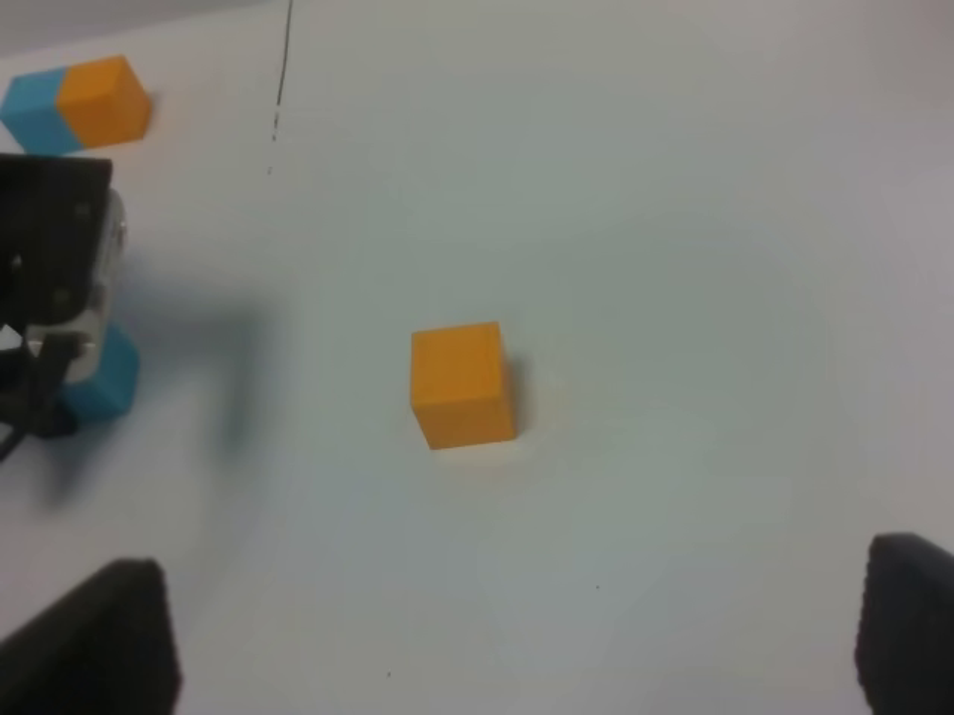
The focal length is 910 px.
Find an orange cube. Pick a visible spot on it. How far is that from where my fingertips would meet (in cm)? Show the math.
Where the fingertips would meet: pixel (498, 584), depth ≈ 12.0 cm
Orange cube: pixel (464, 385), depth ≈ 33.2 cm
Ahead = object depth − fingertip depth = 33.2 − 12.0 = 21.2 cm
Right of the fingertips ≈ -0.8 cm
Down from the fingertips ≈ -2.0 cm
Total distance = √(ahead² + right² + down²) = √(21.2² + (-0.8)² + (-2.0)²) = 21.3 cm
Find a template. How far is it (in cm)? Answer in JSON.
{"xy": [75, 102], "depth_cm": 48.3}
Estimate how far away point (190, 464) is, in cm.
36.8
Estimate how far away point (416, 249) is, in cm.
43.1
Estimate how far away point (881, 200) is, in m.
0.427
